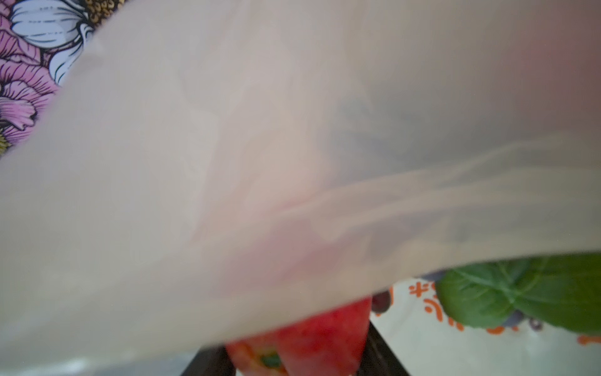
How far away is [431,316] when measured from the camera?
158 mm

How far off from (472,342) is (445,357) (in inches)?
0.79

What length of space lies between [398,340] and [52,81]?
477 millimetres

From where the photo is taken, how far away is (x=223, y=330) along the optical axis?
0.149 meters

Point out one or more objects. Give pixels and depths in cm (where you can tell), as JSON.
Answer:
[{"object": "red speckled fruit", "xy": [312, 335], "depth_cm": 6.2}, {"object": "dark grape", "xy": [381, 301]}, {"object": "green leaf", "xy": [520, 293]}]

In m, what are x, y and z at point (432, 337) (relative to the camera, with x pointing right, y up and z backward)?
(0.098, -0.091, -0.149)

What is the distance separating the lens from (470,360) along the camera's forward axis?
13.2 cm

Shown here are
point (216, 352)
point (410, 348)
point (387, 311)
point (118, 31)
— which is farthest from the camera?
point (118, 31)

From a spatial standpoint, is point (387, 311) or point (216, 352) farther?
point (387, 311)

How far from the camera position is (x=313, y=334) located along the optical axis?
6.2cm

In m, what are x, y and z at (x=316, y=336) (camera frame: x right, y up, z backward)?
(0.007, -0.038, -0.062)

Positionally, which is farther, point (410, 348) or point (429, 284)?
point (429, 284)

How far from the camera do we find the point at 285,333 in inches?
2.46

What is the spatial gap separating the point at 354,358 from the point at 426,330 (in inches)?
4.79

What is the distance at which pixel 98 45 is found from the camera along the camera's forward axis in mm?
277

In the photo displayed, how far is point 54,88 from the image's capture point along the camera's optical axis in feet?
0.921

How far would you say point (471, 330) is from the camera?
14.3cm

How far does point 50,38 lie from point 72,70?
0.033 m
